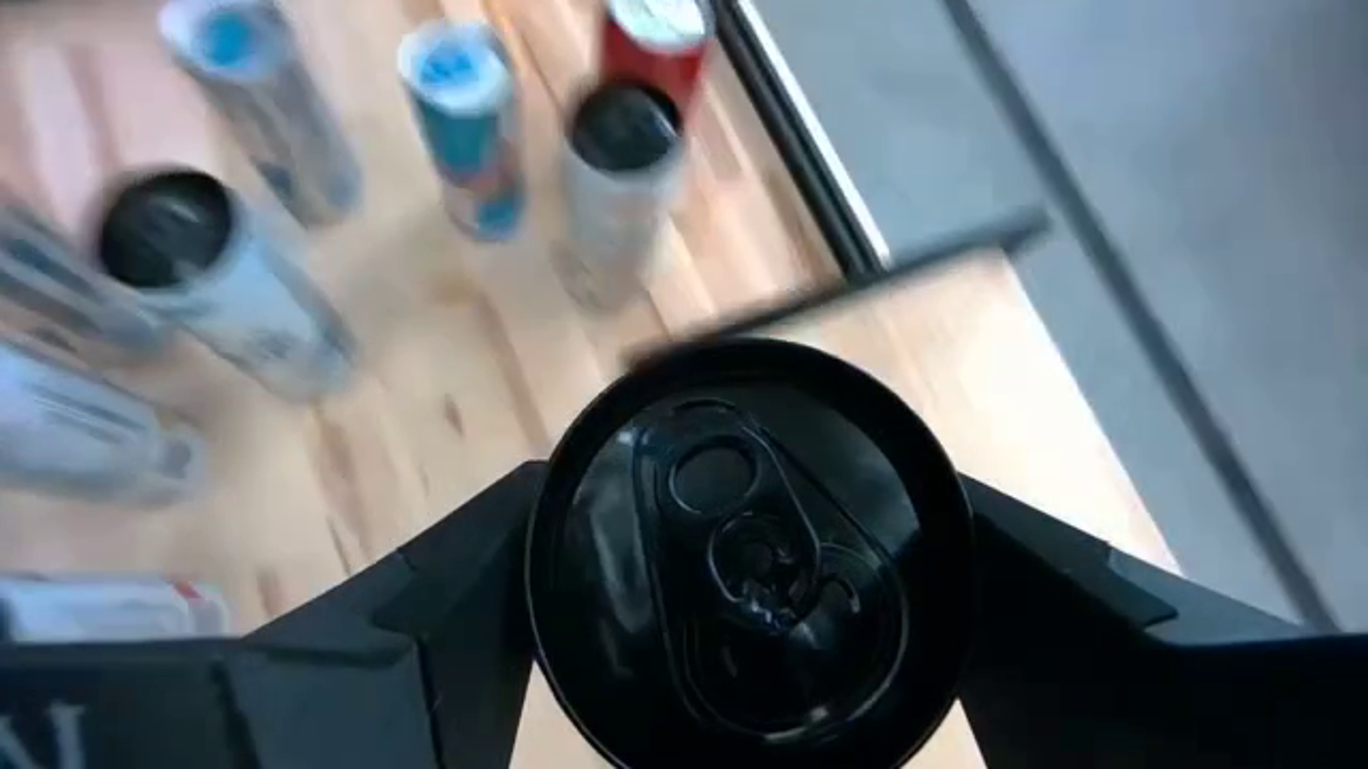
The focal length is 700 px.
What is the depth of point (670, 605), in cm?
8.5
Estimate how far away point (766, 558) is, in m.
0.086
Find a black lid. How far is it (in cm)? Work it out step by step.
Location: (163, 233)
Opposite edges: (99, 228), (231, 228)
Size in pixels = 231 - 99 = 132 px
Physical size: about 4.9 cm
Depth = focal length * physical size / size in pixels = 700 * 4.9 / 132 = 26.0 cm
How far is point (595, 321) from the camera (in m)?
0.448
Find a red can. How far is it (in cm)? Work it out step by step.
Location: (657, 30)
Opposite edges: (601, 55), (704, 55)
Size in pixels = 704 - 601 = 103 px
Physical size: about 5.7 cm
Depth = focal length * physical size / size in pixels = 700 * 5.7 / 103 = 38.7 cm
